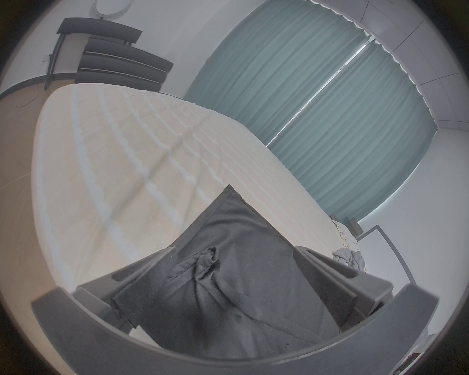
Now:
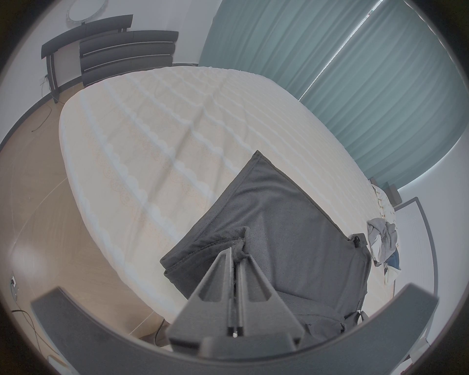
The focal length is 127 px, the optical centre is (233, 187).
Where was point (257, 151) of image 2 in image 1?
[229, 185]
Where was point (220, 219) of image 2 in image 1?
[190, 249]
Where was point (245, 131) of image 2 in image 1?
[219, 166]
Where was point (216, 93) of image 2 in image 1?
[195, 127]
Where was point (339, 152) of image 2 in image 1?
[301, 193]
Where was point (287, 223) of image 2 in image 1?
[259, 255]
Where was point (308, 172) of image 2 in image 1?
[275, 209]
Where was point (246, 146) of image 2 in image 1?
[218, 180]
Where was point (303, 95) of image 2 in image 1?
[271, 142]
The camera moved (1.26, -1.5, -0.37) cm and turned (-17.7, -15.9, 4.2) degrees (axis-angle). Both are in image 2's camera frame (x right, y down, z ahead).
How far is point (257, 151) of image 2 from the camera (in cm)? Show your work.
In image 1: (229, 185)
Lens distortion: small
With the camera's turn undone = (229, 185) rotated by (17.7, 15.9, -4.2) degrees = (264, 142)
Shift in y = 142 - 151 = -9 px, too small to triangulate
Depth ~ 28.6 cm
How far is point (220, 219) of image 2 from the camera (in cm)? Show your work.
In image 1: (190, 249)
Lens distortion: too large to triangulate
Depth ~ 18.0 cm
